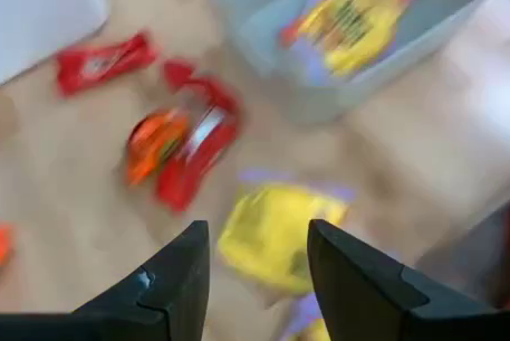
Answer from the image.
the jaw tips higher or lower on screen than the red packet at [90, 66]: lower
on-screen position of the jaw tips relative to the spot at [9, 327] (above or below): above
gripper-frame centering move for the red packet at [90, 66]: left: 13.2cm; up: 3.6cm
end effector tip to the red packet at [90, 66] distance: 26.3cm
